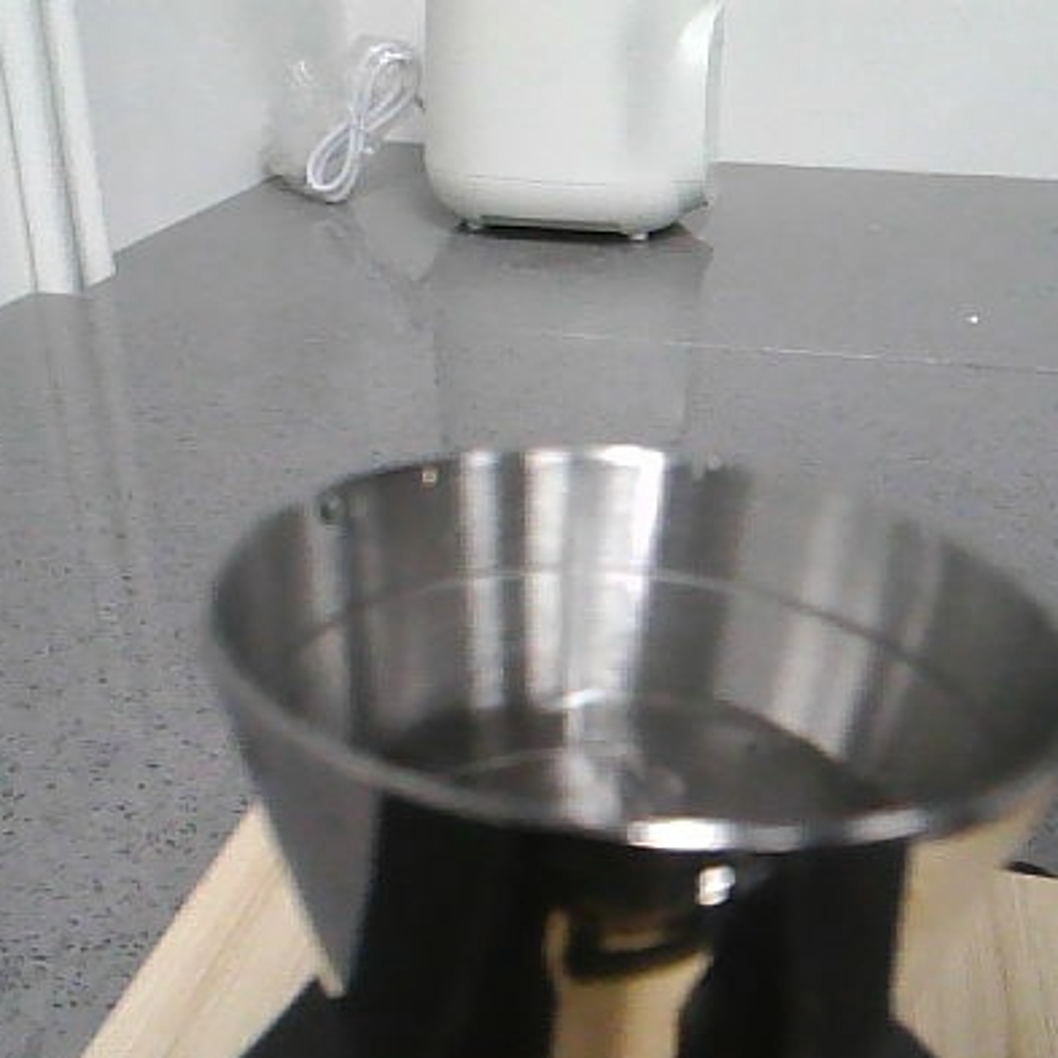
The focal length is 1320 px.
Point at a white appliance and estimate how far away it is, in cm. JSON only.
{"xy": [569, 109], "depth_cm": 89.7}
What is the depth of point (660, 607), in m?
0.092
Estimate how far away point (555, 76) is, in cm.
89.0
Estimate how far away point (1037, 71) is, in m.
1.172
